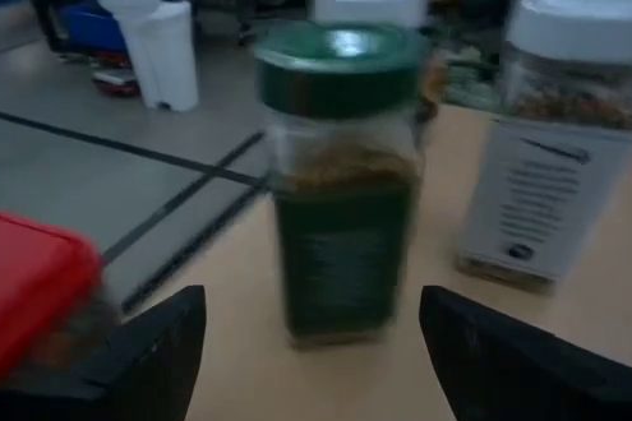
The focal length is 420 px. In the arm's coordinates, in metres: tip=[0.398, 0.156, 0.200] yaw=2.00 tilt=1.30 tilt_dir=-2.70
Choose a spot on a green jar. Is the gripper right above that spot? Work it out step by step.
Green jar: pixel (341, 179)
Where the gripper would land: (315, 416)
Error right in the picture ≈ 0.009 m
Error up in the picture ≈ 0.022 m
Picture right, in the arm's axes = (cos(yaw), sin(yaw)) = (cos(2.00), sin(2.00)) = (-0.416, 0.909)
Picture up, in the arm's axes = (-sin(yaw), cos(yaw)) = (-0.909, -0.416)
Move = error right * picture right + error up * picture up = 0.009 * (-0.416, 0.909) + 0.022 * (-0.909, -0.416) = (-0.024, -0.001) m
Goal = tip + move = (0.398, 0.156) + (-0.024, -0.001) = (0.374, 0.155) m
Length of the move = sqrt((-0.024)^2 + (-0.001)^2) = 0.024 m
Lined up (within 0.02 m)? 0.024 >= 0.02, so no
